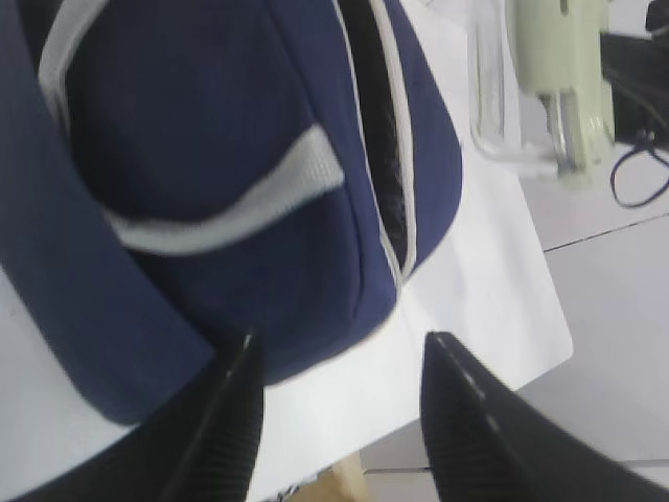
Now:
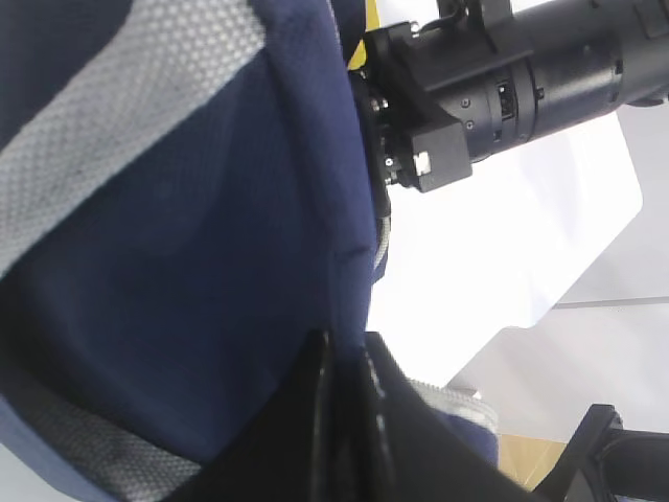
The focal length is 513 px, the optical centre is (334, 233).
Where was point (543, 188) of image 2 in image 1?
[475, 309]
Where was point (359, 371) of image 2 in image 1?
on the gripper
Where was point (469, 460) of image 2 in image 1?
on the gripper
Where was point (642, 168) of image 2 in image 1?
[576, 329]
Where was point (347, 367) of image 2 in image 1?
on the gripper
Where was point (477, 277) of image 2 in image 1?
[407, 363]
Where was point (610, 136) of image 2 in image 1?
[543, 289]
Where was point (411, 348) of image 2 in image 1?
[336, 402]
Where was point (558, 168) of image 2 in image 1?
[491, 298]
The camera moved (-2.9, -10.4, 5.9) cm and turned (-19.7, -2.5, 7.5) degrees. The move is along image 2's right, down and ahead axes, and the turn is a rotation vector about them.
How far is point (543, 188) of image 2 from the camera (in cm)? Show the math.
In image 1: (475, 309)
Lens distortion: small
Corrected for the turn = (475, 309) rotated by (19.7, 2.5, -7.5) degrees = (499, 110)
Parallax in y = 110 - 188 = -78 px
Pixels from centre = 110 - 233 = -123 px
Depth = (focal length · move down - pixels from centre · move ahead) / parallax = (513 · (-10.4) - (-123) · 5.9) / (-78) = (-5335.2 - (-725.7)) / (-78) = -4609.5 / (-78) = 59.1 cm
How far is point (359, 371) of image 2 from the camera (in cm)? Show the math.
In image 1: it moves with the camera, so can't triangulate
Estimated depth ≈ 9.7 cm
